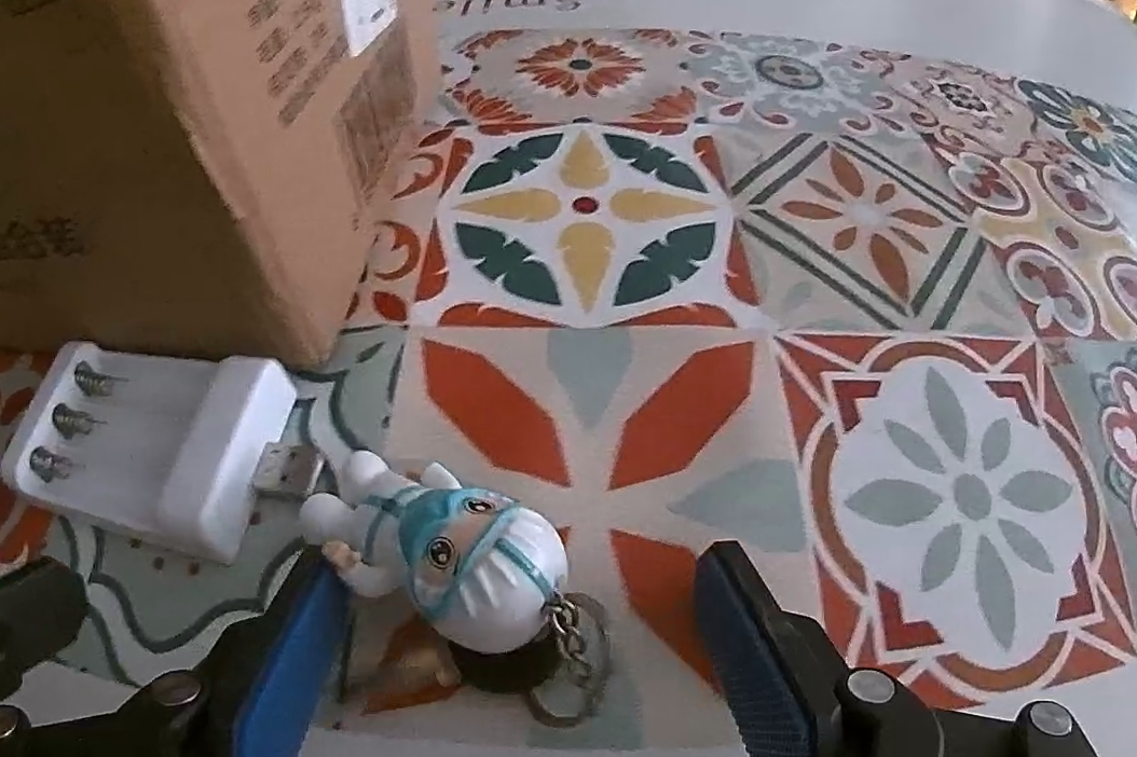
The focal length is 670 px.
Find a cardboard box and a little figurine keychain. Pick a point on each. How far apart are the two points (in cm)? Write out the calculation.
Cardboard box: pixel (101, 71), depth ≈ 8.9 cm
Little figurine keychain: pixel (479, 563), depth ≈ 9.8 cm
Difference in the image plane ≈ 10.4 cm
Depth difference = 9.8 - 8.9 = 0.9 cm
Distance = sqrt(difference in the image plane^2 + depth difference^2) = sqrt(10.4^2 + 0.9^2) = 10.4 cm
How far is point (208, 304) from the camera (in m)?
0.141
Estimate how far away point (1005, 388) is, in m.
0.143
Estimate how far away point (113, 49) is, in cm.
8.6
